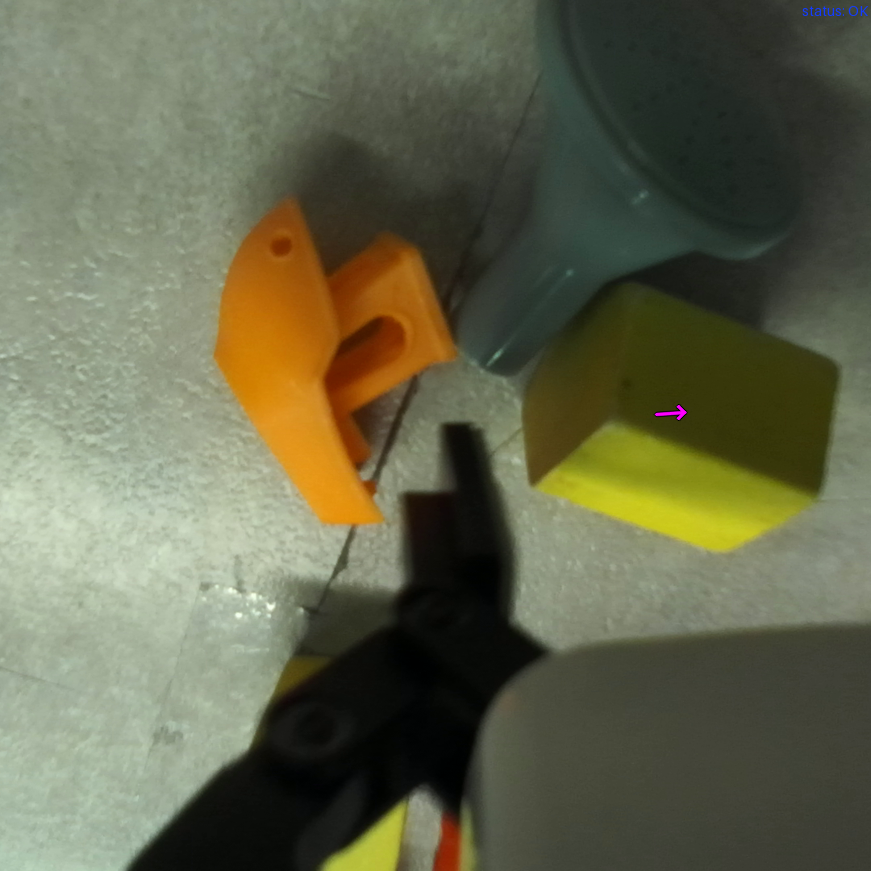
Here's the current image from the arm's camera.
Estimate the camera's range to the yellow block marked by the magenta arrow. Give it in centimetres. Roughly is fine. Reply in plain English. From the lens, the yellow block marked by the magenta arrow is about 14 centimeters away.
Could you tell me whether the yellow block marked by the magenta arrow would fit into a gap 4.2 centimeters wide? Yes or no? No.
